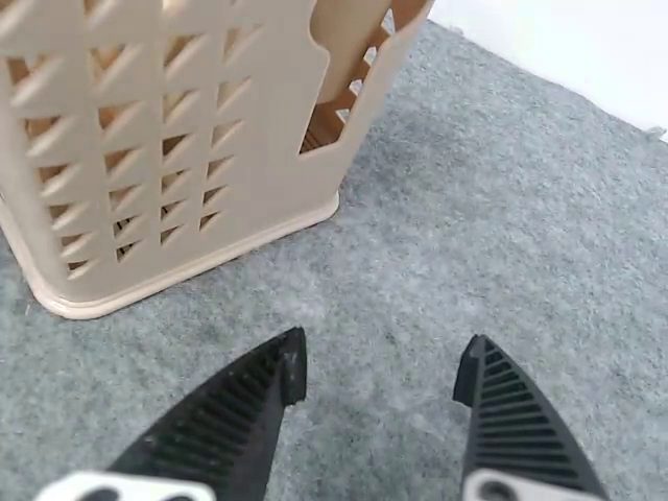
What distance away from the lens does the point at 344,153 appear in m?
0.21

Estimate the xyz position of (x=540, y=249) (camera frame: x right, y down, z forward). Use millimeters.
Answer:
(114, -1, 254)

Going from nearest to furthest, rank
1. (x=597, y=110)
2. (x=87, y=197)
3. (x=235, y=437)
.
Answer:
(x=235, y=437) < (x=87, y=197) < (x=597, y=110)

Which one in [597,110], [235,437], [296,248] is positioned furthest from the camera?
[597,110]

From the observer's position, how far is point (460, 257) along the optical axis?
0.783ft

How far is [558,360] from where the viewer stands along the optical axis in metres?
0.22

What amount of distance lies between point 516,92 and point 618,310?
16.1 cm

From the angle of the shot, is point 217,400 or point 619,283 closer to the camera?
point 217,400

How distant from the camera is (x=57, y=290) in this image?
0.565ft

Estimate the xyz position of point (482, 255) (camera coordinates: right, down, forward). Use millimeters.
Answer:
(80, 2, 243)

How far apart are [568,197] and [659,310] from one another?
77 millimetres

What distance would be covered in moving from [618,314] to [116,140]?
9.67 inches

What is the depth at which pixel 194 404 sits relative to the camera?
3.66 inches

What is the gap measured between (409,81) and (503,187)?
91mm

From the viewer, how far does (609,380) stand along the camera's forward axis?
8.78 inches

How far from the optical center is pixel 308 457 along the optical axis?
7.02 inches

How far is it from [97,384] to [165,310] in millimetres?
36

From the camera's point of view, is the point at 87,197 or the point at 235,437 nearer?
the point at 235,437

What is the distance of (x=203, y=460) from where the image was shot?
0.268 feet

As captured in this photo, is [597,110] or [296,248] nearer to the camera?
[296,248]

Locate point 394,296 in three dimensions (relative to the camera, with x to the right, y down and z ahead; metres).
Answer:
(0.031, 0.021, 0.220)

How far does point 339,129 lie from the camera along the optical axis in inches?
7.66

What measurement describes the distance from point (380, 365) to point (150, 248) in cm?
10.5
